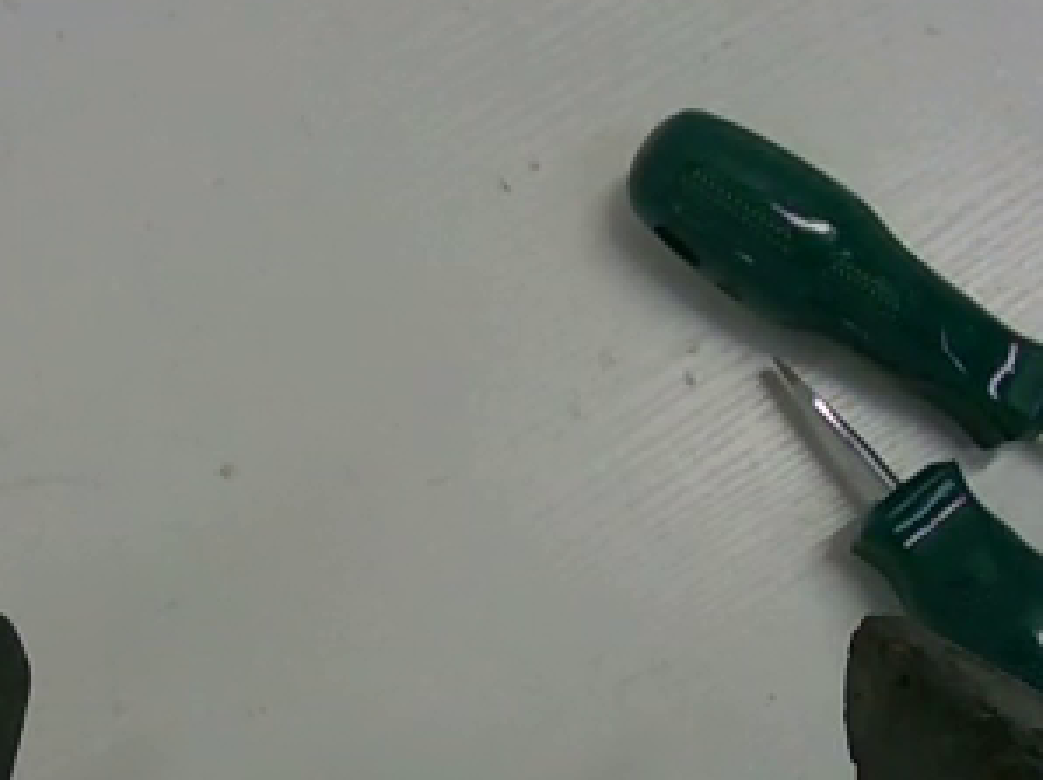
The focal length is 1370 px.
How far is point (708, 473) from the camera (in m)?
0.287
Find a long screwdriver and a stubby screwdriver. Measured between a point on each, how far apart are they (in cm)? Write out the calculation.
Long screwdriver: pixel (775, 232), depth ≈ 26.4 cm
Stubby screwdriver: pixel (953, 564), depth ≈ 26.0 cm
Difference across the image ≈ 7.2 cm
Depth difference = 26.4 - 26.0 = 0.4 cm
Distance = sqrt(difference across the image^2 + depth difference^2) = sqrt(7.2^2 + 0.4^2) = 7.2 cm
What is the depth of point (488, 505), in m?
0.289
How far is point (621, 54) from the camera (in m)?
0.298
